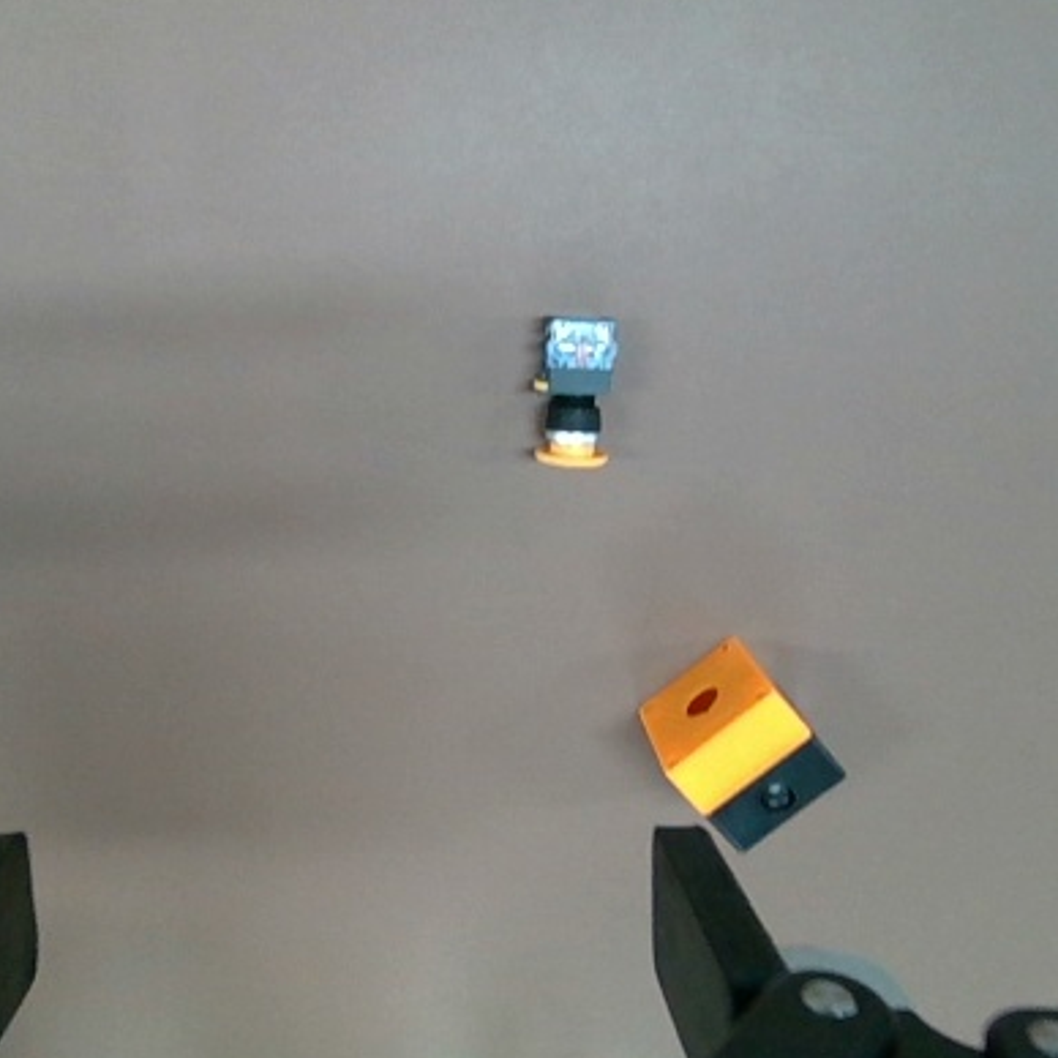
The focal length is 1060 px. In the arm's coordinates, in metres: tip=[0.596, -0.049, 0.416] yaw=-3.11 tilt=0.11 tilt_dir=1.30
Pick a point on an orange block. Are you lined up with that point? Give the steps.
Orange block: at (723, 726)
Where the gripper would land: (409, 406)
Error right in the image ≈ 0.162 m
Error up in the image ≈ -0.157 m
Image right, in the arm's axes = (cos(yaw), sin(yaw)) = (cos(-3.11), sin(-3.11)) = (-1.000, -0.032)
Image up, in the arm's axes = (-sin(yaw), cos(yaw)) = (0.032, -1.000)
Move = error right × image right + error up × image up = 0.162 × (-1.000, -0.032) + (-0.157) × (0.032, -1.000) = (-0.167, 0.152) m
Goal = tip + move = (0.596, -0.049) + (-0.167, 0.152) = (0.429, 0.103) m
Distance to move = √((-0.167)² + 0.152²) = 0.226 m
Lined up (within 0.02 m)? 0.226 ≥ 0.02, so no
